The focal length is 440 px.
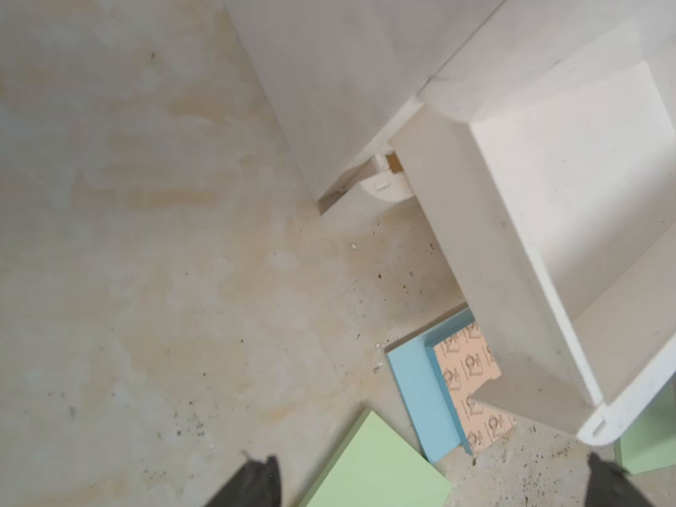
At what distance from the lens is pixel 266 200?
0.926 ft

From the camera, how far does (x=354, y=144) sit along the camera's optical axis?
0.205m

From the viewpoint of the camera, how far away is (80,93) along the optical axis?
0.261m

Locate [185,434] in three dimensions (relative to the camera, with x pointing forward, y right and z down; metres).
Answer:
(0.257, -0.078, 0.090)

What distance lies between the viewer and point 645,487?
344 millimetres

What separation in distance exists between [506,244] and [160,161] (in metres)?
0.200

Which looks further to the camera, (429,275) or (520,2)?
(429,275)

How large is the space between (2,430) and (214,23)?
0.230 metres

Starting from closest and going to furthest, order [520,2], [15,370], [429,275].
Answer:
[520,2], [15,370], [429,275]

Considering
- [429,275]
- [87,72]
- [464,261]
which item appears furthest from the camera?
[429,275]

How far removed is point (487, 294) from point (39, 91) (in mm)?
254

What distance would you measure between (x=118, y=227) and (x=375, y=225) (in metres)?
0.149

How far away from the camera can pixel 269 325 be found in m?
0.275

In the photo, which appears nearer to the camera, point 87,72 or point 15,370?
point 15,370

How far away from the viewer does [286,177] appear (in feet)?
0.941

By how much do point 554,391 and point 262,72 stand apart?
0.234 m

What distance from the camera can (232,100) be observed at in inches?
11.14

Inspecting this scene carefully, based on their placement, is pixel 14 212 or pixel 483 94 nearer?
pixel 483 94

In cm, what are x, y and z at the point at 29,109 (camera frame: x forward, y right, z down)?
(25.5, -15.6, -7.2)

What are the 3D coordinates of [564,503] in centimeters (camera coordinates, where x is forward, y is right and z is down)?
(32.1, 17.6, 18.0)

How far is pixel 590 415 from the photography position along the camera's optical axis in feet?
0.545

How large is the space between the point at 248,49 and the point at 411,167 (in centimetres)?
14.2

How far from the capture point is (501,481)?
1.011ft
